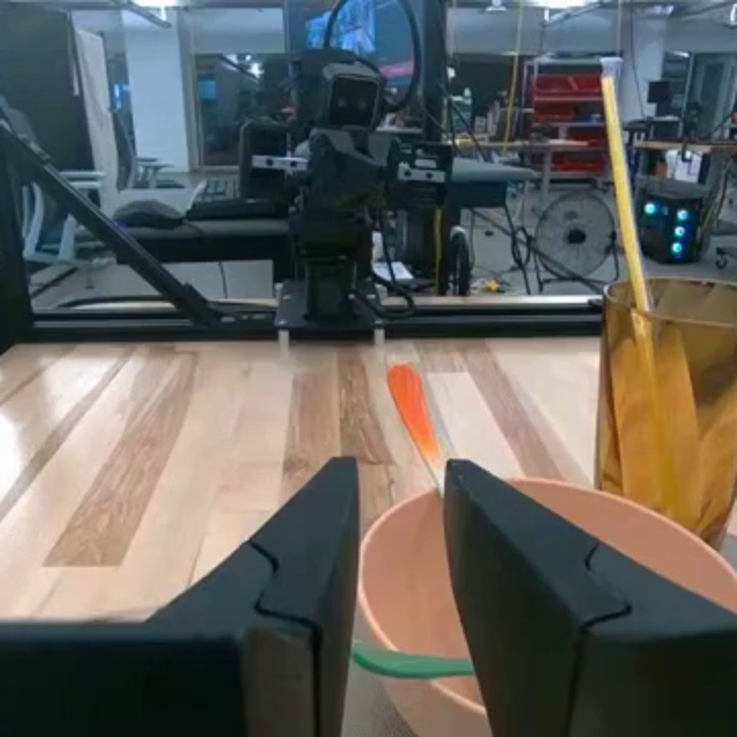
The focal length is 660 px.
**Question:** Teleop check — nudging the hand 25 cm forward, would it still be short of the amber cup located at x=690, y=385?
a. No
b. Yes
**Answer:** a

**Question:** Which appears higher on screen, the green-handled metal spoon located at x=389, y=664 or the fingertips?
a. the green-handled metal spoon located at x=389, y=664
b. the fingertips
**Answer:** b

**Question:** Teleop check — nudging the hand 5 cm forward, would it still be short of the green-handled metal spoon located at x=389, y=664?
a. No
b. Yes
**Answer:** b

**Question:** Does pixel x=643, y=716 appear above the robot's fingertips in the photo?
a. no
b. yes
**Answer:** a

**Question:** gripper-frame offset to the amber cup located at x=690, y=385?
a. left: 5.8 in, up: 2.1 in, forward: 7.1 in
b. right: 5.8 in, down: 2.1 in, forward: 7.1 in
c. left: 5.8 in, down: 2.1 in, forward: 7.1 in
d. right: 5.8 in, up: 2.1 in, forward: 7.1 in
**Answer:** b

